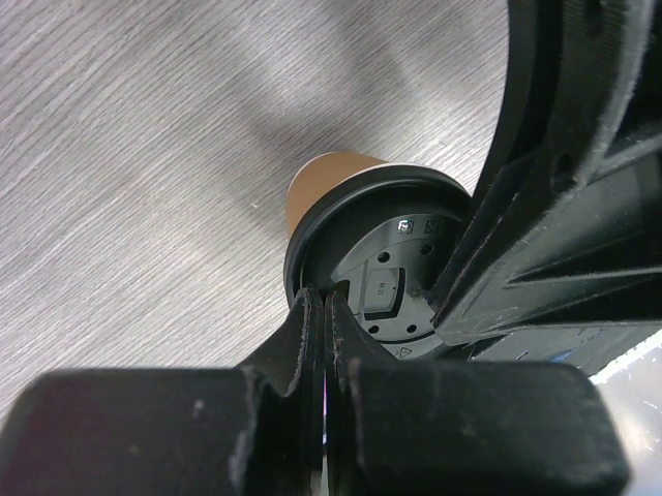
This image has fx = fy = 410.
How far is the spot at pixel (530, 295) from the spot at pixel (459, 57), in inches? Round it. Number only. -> 6
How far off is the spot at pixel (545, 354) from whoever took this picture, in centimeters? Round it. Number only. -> 36
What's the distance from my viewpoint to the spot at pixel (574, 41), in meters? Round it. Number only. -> 0.08
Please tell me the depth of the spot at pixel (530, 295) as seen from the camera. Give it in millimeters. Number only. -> 127
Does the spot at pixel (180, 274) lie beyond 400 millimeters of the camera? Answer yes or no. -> no
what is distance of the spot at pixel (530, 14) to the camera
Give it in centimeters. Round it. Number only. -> 10
